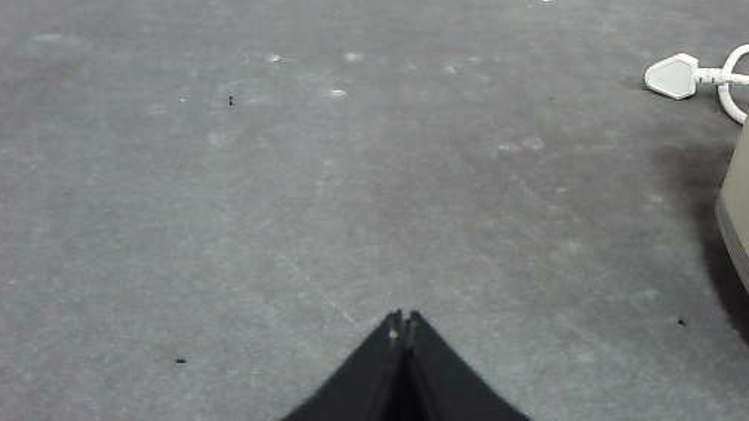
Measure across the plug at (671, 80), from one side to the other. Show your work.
Physical size ≈ 3.0 cm
Edges: (671, 57), (671, 97)
Size in the image = 97 − 57 = 40 px
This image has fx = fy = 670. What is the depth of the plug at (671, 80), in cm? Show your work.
Depth = focal length × physical size ÷ size in the image = 670 × 3.0 ÷ 40 = 50.2 cm
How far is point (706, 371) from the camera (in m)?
0.282
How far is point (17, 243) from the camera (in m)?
0.333
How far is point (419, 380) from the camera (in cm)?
10.0
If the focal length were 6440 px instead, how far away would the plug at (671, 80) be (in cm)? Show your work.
Depth = focal length × physical size ÷ size in the image = 6440 × 3.0 ÷ 40 = 483.0 cm
